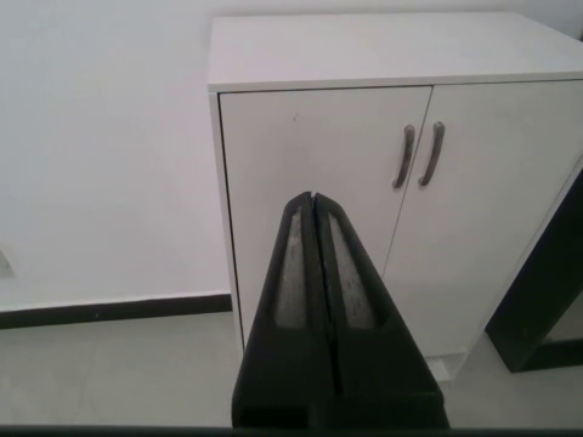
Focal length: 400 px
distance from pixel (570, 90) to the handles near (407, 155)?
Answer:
about 7.5 inches
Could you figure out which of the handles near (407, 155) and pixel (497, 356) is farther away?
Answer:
pixel (497, 356)
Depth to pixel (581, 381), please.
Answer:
about 37.7 inches
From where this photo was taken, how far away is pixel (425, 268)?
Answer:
about 25.0 inches
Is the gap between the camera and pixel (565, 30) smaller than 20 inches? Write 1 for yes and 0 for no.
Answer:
0
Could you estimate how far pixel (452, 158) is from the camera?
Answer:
about 19.5 inches
